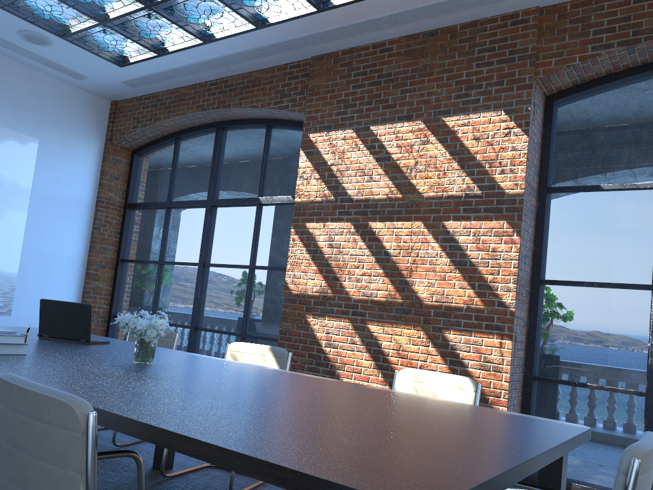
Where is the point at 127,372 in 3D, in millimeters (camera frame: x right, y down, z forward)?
(-948, 502, 2696)

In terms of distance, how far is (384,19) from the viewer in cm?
529

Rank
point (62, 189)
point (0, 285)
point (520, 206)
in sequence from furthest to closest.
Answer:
point (62, 189), point (0, 285), point (520, 206)

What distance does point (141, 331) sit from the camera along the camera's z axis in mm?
3141

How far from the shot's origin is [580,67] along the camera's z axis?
15.2 ft

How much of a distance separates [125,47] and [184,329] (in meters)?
3.52

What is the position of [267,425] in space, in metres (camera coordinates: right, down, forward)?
(-0.19, 0.51, 1.82)

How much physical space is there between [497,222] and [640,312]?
1319mm

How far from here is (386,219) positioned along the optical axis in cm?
538

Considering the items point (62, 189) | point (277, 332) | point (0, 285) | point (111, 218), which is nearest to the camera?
point (277, 332)

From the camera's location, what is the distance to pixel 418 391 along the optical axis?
3415mm

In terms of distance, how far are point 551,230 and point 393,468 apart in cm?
405

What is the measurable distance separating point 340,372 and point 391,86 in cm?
284

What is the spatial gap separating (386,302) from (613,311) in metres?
1.90

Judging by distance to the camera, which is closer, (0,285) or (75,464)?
(75,464)

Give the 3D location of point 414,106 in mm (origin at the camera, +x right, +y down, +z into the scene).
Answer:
(839, -1526, 5370)

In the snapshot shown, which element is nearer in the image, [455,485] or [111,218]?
[455,485]

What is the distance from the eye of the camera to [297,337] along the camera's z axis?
5.79 m

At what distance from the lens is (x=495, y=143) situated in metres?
4.86

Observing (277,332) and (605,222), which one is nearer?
(605,222)

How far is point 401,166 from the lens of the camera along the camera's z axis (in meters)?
5.36

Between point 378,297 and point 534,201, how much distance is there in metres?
1.62

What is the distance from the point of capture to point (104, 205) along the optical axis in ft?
26.9
